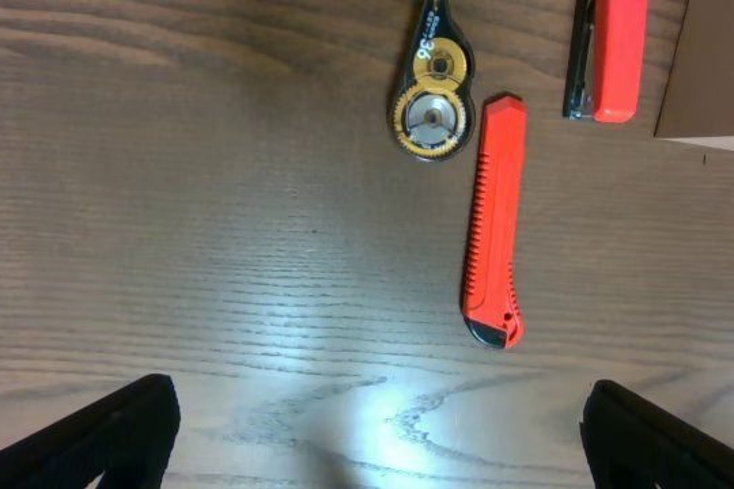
Q: Exercise: find the lateral displacement from the fingertips to the stapler seen at <602, 79>. [inches] Round it. Tell me briefly.
A: Close to 4 in to the right.
Q: Exercise: find the lateral displacement from the fingertips to the red utility knife seen at <491, 311>. [inches] Round it. Tell me briefly.
A: Close to 3 in to the right.
Q: What is the projected distance from the fingertips to the stapler seen at <602, 79> along the approach direction? [inches] Round it. Tell me briefly.
A: 6 in ahead.
Q: How far is the red utility knife seen at <491, 311> beyond where the jaws currently end, along the gripper axis? [inches] Round it. Tell me briefly.
A: About 6 in along the axis.
Q: Where does the stapler seen at <602, 79> lie vertically with respect to the gripper's line of approach, according to the wrist camera? [inches] Round it. Tell me briefly.
A: 2 in up in the wrist view.
